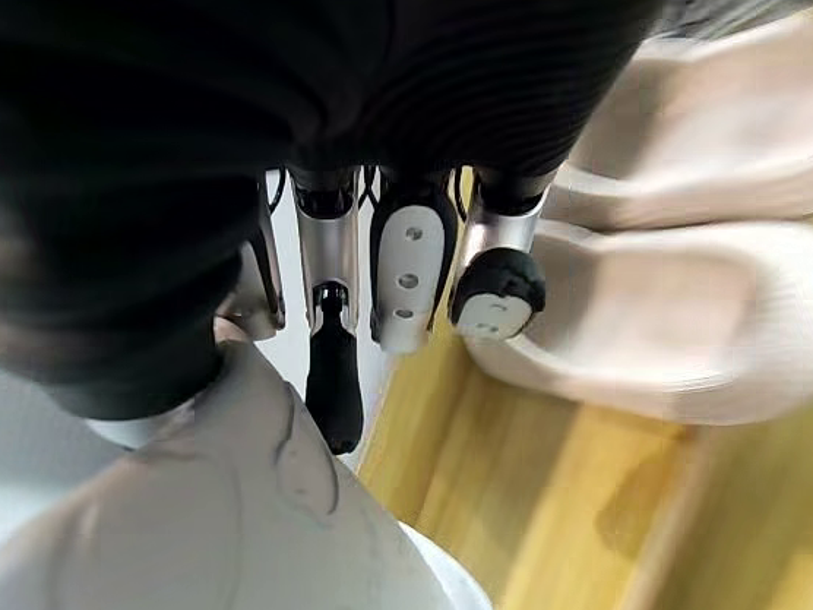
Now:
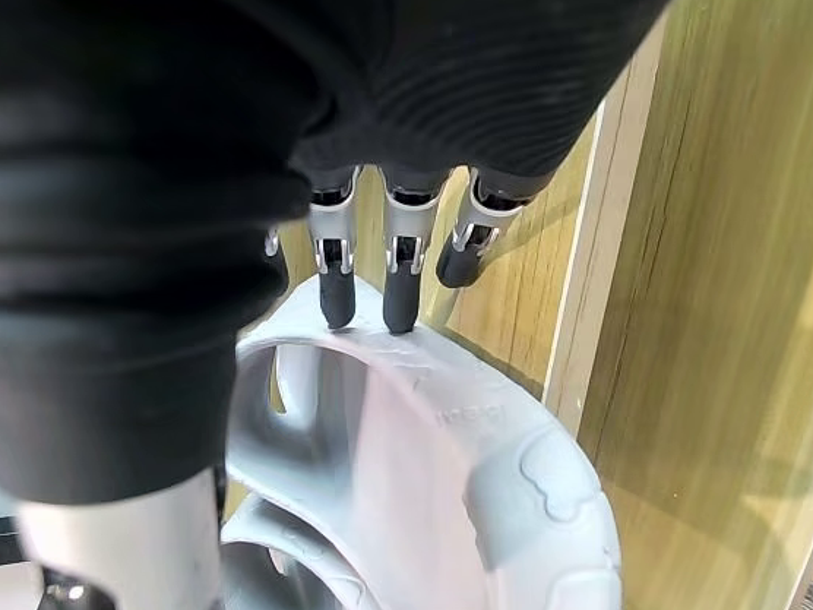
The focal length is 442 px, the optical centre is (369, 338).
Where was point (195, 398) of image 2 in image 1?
on the gripper
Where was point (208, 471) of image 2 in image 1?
on the gripper
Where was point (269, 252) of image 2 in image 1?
on the gripper
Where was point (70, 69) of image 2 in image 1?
on the gripper
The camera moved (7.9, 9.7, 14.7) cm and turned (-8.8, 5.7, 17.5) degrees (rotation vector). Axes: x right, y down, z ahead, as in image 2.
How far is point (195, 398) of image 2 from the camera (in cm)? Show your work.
In image 1: it moves with the camera, so can't triangulate
Depth by eye ≈ 5.5 cm
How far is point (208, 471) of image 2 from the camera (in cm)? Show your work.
In image 1: it moves with the camera, so can't triangulate
Depth by eye ≈ 6.2 cm
